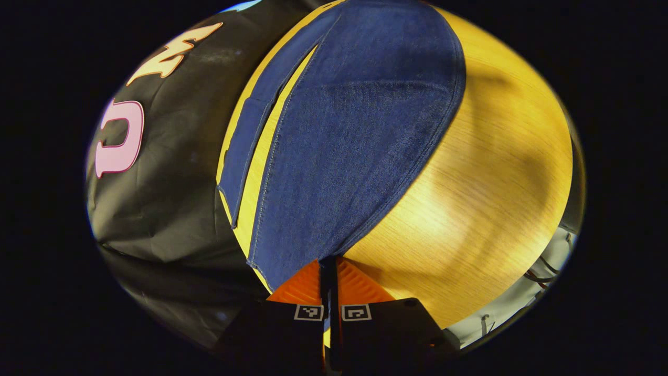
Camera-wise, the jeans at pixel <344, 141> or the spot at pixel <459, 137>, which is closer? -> the spot at pixel <459, 137>
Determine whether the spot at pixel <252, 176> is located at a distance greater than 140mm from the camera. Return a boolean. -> true
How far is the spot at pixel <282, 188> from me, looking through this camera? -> around 191mm
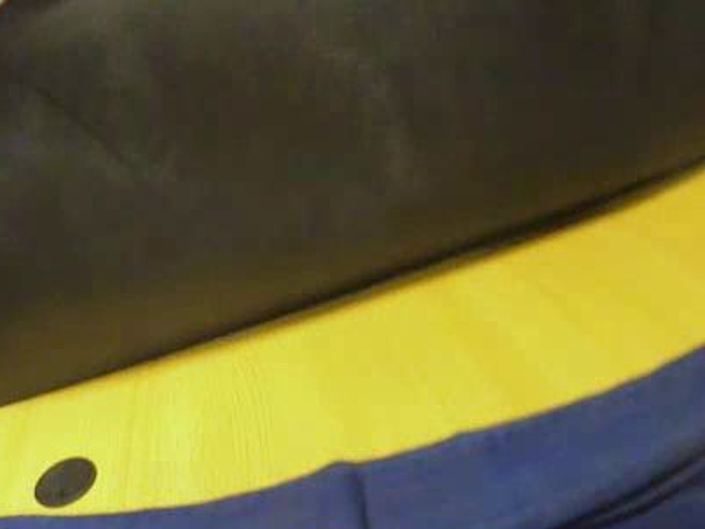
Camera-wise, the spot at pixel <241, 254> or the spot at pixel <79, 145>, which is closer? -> the spot at pixel <79, 145>
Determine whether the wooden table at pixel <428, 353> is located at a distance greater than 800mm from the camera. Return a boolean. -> false
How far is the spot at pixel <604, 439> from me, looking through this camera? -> around 238mm
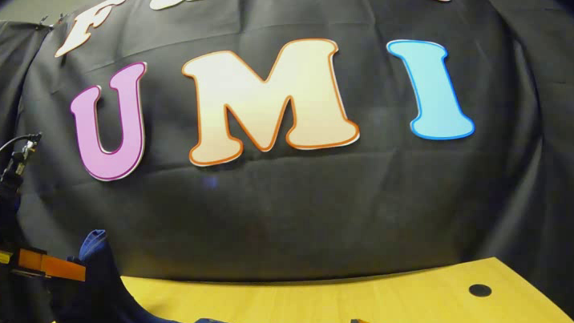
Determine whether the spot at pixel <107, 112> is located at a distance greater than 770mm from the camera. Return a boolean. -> false
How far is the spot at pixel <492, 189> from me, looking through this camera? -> around 494mm
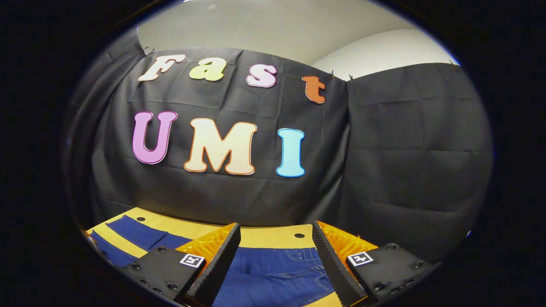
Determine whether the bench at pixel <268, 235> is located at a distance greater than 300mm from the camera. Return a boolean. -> true
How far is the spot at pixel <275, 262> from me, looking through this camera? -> around 388mm
